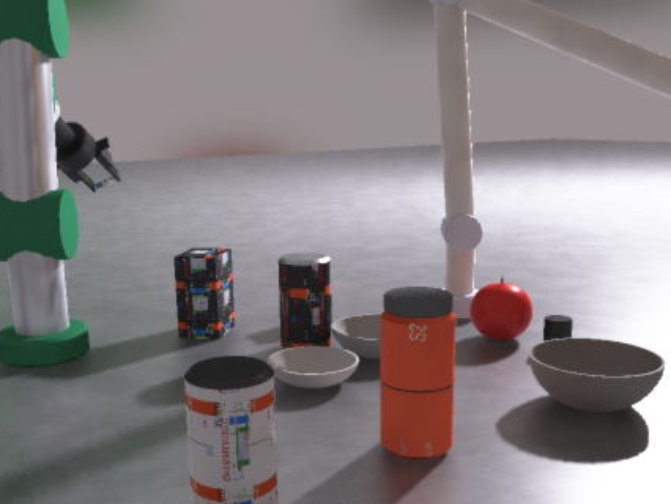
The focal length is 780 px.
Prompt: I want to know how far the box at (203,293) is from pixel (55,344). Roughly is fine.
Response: approximately 21 cm

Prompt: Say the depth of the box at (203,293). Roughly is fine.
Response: approximately 106 cm

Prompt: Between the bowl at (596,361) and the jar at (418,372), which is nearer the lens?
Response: the jar

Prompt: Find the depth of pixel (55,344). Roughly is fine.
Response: approximately 95 cm

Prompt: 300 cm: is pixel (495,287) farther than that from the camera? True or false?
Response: false

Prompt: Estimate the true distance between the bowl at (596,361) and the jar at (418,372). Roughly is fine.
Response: approximately 30 cm

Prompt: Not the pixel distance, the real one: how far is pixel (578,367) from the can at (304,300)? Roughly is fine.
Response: approximately 33 cm

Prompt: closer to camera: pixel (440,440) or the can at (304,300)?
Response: pixel (440,440)

